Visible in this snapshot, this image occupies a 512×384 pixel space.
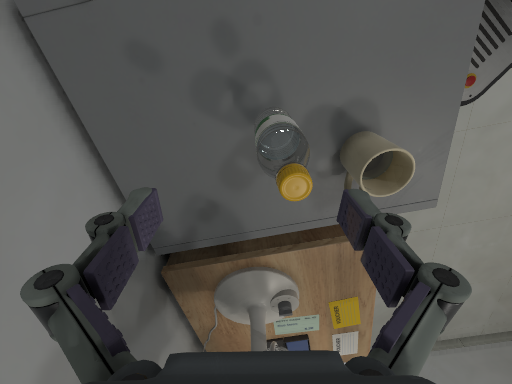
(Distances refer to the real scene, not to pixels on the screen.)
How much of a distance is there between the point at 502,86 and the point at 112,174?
1567mm

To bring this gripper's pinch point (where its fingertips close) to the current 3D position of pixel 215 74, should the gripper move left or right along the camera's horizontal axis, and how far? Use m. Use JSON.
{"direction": "left", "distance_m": 0.058}

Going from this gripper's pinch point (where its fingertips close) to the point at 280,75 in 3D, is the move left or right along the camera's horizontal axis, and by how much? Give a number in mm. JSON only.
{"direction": "right", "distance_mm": 40}

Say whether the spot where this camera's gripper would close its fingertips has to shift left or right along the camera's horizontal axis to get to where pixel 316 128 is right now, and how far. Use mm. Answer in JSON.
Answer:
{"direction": "right", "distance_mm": 107}

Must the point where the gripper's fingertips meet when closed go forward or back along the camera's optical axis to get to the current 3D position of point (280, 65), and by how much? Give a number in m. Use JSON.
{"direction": "forward", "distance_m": 0.213}

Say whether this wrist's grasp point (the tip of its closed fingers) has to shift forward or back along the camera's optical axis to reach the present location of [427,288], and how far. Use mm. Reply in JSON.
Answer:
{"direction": "back", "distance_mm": 62}

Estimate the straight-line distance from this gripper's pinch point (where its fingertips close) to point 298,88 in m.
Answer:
0.294

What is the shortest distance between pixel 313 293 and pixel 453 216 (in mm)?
1337

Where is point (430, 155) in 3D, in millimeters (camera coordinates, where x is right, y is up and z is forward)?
(323, 68, 435)

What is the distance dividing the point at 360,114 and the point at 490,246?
1869mm

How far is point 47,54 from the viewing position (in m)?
0.335

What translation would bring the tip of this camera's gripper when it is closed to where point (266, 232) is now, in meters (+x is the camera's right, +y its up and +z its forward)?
(0.026, -0.081, 0.374)

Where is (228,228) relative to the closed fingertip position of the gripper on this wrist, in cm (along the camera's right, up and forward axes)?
(-5.6, -7.1, 36.4)

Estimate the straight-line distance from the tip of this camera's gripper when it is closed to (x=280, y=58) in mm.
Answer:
295

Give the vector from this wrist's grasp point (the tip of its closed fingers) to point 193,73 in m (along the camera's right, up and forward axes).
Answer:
(-0.091, 0.186, 0.214)

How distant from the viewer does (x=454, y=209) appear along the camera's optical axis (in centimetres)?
139.0

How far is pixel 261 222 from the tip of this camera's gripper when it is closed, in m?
0.364

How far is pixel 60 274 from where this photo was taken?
0.078 m

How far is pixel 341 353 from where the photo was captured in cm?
74.3

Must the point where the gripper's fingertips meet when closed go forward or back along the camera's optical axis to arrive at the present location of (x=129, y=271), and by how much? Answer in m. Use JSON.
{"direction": "back", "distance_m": 0.037}
